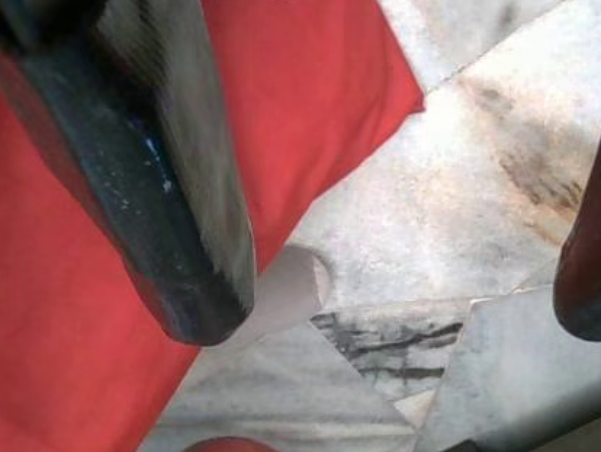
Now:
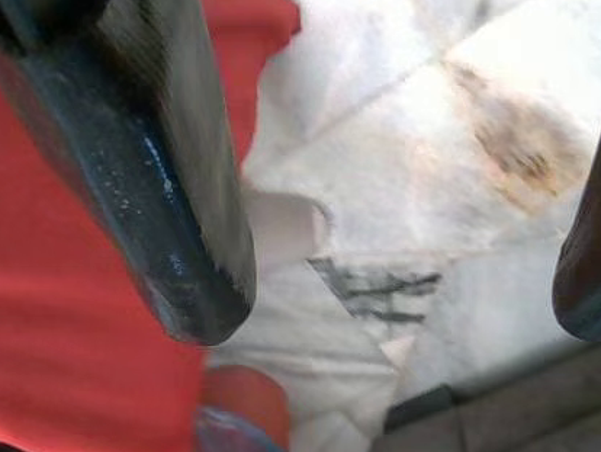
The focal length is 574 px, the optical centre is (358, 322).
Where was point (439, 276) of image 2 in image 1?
[460, 325]
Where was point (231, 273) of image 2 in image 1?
on the gripper
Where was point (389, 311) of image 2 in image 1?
[404, 367]
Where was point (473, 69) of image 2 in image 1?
[497, 87]
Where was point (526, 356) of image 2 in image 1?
[560, 404]
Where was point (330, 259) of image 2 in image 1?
[334, 315]
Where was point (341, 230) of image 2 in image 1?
[347, 281]
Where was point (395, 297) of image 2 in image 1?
[410, 351]
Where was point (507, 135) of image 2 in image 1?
[537, 162]
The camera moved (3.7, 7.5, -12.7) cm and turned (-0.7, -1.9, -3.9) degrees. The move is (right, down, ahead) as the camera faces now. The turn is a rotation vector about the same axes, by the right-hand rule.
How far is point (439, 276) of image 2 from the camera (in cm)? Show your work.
Same point in image 1: (460, 325)
Lens distortion: small
With the camera's turn undone = (460, 325) rotated by (0.7, 1.9, 3.9) degrees = (480, 326)
Disparity in y = 326 − 276 = 50 px
Pixels from centre = 326 − 322 = 4 px
Depth = (focal length × move down − pixels from centre × move ahead) ÷ disparity = (574 × 7.5 − 4 × (-12.7)) ÷ 50 = (4305 − (-50.8)) ÷ 50 = 4355.8 ÷ 50 = 87.1 cm
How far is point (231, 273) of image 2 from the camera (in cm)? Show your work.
Same point in image 1: it moves with the camera, so can't triangulate
Estimated depth ≈ 8.0 cm
